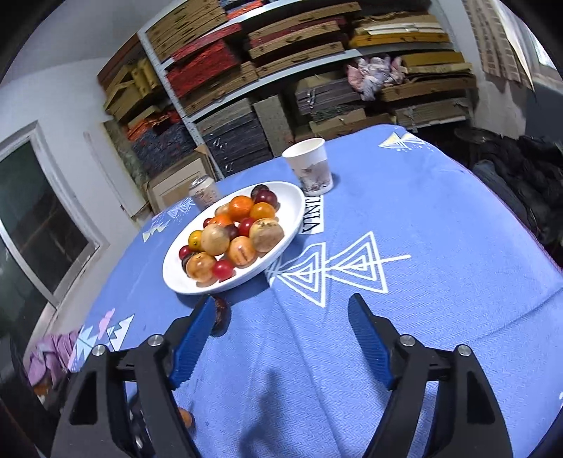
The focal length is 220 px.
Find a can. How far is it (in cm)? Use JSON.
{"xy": [203, 192], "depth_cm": 42.7}
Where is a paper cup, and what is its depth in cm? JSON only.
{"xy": [310, 166], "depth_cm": 32.2}
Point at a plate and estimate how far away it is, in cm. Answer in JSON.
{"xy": [176, 275], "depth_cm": 31.0}
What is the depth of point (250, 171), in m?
0.594
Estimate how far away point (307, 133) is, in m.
1.236
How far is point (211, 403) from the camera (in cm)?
15.6
